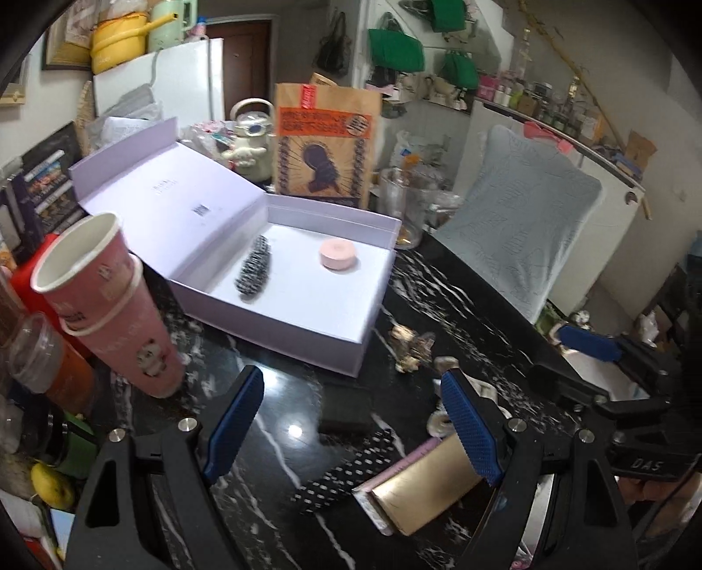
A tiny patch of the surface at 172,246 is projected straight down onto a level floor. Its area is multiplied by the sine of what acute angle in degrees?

64

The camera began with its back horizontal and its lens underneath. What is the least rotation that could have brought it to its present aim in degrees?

46

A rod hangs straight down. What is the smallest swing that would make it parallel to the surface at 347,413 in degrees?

85

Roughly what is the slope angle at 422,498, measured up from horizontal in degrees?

1

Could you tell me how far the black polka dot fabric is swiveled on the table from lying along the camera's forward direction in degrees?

44

